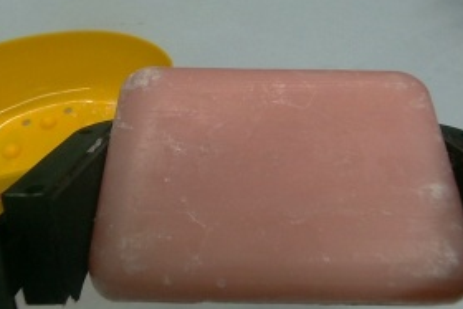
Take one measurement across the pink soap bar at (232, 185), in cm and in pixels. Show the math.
Actual size ≈ 7.2 cm
Opposite edges: (104, 184), (456, 188)
Apparent size = √((456 − 104)² + (188 − 184)²) = 352 px
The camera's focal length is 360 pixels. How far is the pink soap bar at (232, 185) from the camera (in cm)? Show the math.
Distance from the camera = focal length × actual size ÷ apparent size = 360 × 7.2 ÷ 352 = 7.4 cm
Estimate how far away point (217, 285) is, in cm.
6.5
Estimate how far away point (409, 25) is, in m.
0.293
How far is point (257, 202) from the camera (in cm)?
7.0
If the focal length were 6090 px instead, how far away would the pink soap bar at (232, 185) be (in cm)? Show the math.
Distance from the camera = focal length × actual size ÷ apparent size = 6090 × 7.2 ÷ 352 = 124.6 cm
